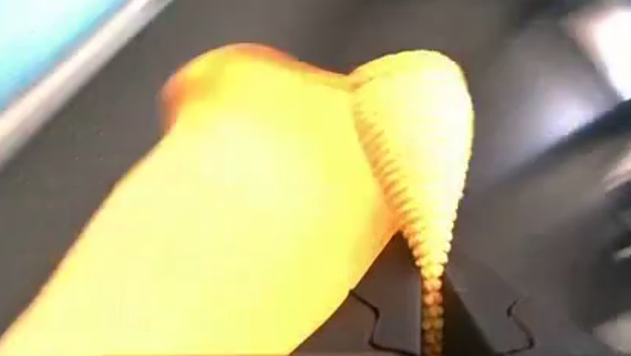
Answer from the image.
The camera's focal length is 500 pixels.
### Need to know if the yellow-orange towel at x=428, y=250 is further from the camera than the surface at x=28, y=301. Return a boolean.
false

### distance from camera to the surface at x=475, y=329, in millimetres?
The depth is 65 millimetres.

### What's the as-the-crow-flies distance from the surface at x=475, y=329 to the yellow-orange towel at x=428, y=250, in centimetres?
About 2.5 centimetres, straight-line.

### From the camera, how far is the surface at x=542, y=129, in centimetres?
Estimated at 49.9 centimetres.

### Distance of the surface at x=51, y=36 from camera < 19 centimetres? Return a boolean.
false

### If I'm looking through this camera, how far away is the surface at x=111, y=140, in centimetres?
27.7 centimetres or so.

